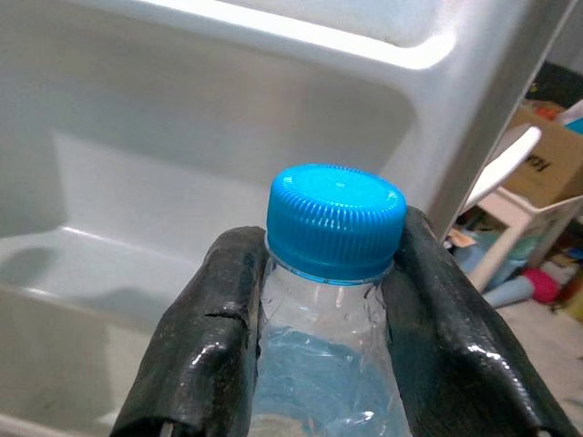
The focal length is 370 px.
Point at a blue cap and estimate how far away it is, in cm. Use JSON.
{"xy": [334, 218], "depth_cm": 6.7}
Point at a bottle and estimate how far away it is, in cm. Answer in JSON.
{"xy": [344, 237], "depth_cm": 6.8}
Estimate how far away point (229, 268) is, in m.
0.069
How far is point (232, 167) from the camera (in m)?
0.231
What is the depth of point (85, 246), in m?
0.285
